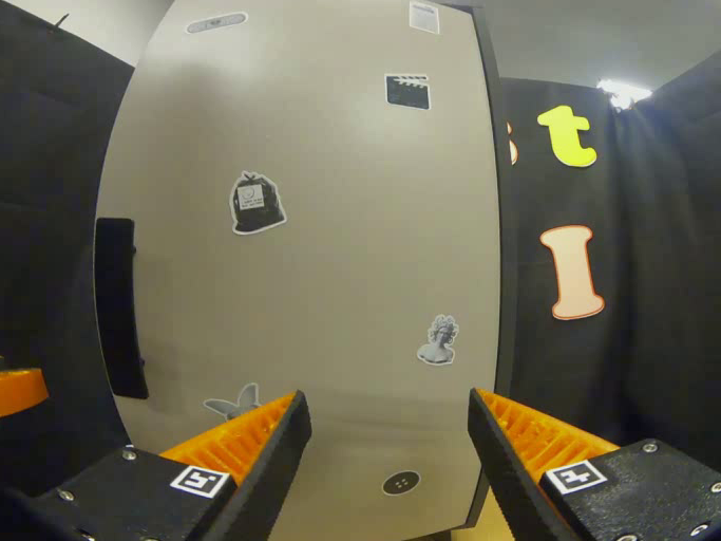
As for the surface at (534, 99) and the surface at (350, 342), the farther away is the surface at (534, 99).
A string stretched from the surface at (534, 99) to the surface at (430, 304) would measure 1.00 m.
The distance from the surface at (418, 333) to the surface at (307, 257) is 0.10 m.
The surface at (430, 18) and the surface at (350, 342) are 0.35 m apart.
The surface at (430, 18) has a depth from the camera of 0.25 m.
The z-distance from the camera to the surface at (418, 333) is 0.24 m.
